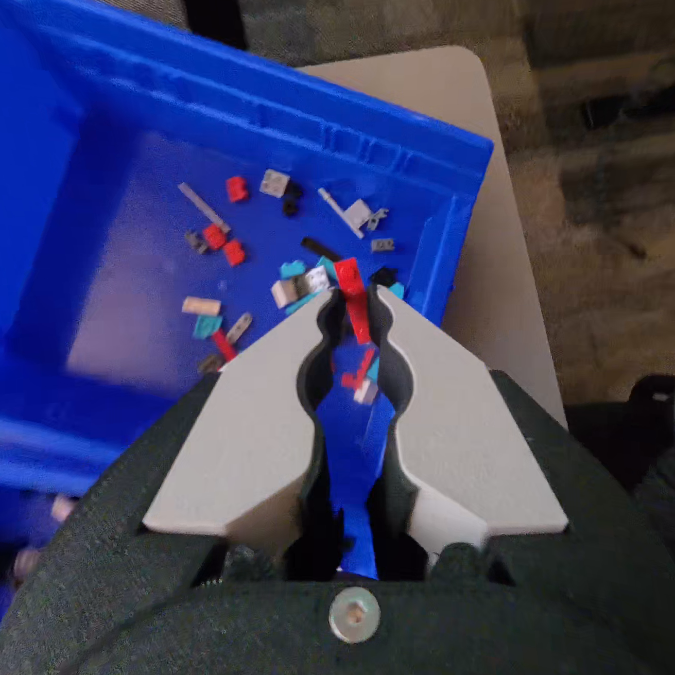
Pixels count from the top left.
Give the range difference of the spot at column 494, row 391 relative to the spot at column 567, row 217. Roughly -106.8 centimeters.
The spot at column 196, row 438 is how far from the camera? Somewhere near 8.0 centimeters.
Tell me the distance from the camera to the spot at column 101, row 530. The spot at column 101, row 530 sits about 6.5 centimeters away.
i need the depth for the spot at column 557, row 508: The depth is 6.5 centimeters.
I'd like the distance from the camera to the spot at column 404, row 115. Maybe 21.9 centimeters.
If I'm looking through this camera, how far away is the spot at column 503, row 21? The spot at column 503, row 21 sits about 116.4 centimeters away.
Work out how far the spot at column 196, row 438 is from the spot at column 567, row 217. It comes to 132.5 centimeters.
